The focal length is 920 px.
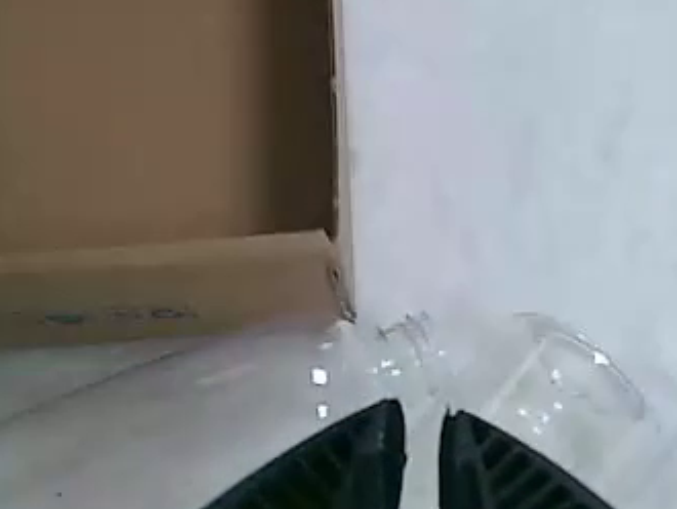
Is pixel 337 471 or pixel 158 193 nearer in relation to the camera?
pixel 337 471

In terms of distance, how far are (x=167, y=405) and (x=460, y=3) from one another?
0.14m

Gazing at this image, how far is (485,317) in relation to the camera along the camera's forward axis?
0.757 ft

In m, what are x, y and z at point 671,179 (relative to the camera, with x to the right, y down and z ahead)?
(0.089, -0.020, 0.239)

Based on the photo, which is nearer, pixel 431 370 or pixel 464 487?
pixel 464 487

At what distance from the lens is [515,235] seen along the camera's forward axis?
238 mm

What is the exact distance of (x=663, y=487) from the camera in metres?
0.21

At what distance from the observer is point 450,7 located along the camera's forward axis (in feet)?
0.87

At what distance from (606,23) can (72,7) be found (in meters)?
0.15

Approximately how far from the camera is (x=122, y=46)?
0.882ft

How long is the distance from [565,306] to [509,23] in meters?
0.09

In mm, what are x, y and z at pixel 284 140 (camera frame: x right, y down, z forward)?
(-14, -31, 254)

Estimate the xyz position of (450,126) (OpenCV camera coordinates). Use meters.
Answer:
(0.030, -0.035, 0.251)

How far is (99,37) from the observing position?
270 millimetres

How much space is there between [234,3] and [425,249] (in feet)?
0.30

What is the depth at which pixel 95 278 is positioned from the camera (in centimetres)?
19.8

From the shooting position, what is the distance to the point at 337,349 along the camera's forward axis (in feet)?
0.76

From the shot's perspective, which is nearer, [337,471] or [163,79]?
[337,471]

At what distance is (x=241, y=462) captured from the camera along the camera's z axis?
0.23 meters

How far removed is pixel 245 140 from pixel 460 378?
87mm

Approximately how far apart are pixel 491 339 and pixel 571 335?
0.02 meters
